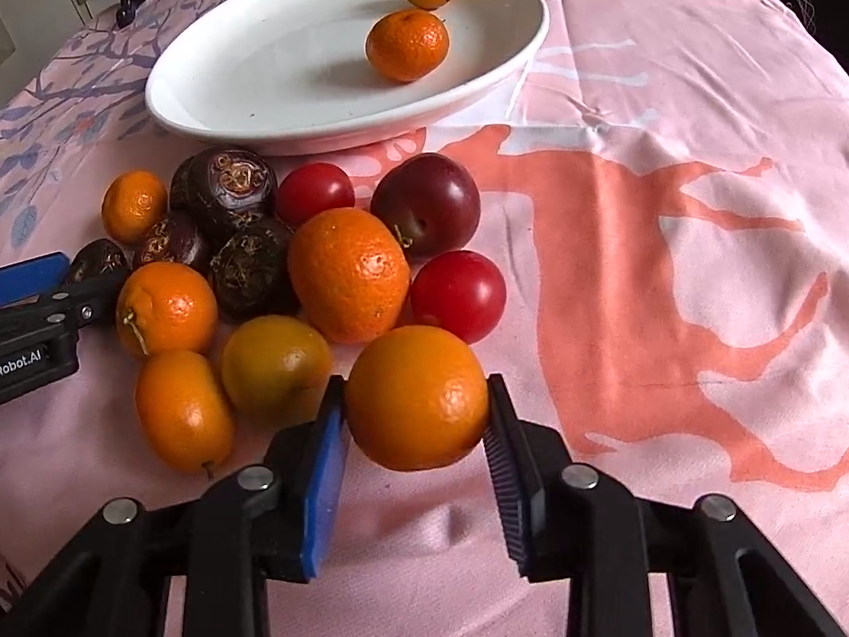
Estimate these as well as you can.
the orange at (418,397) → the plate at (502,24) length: 25 centimetres
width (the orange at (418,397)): 3 centimetres
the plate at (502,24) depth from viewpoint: 26 centimetres
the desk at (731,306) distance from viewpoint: 15 centimetres
